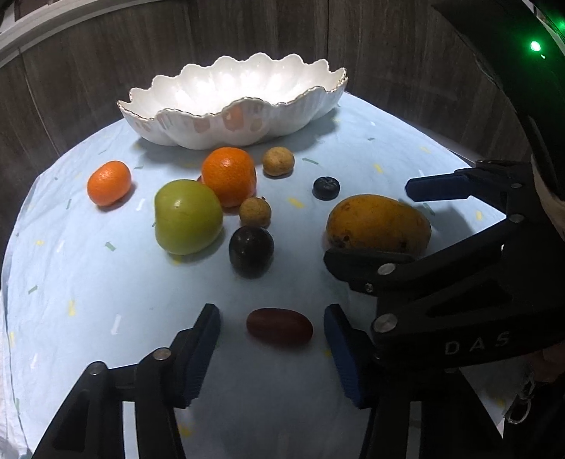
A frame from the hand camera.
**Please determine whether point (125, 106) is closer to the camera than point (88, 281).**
nope

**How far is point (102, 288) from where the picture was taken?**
5.1 inches, roughly.

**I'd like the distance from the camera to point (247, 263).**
5.1 inches from the camera.

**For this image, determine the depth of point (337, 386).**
3.8 inches from the camera.

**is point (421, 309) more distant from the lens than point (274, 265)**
nope

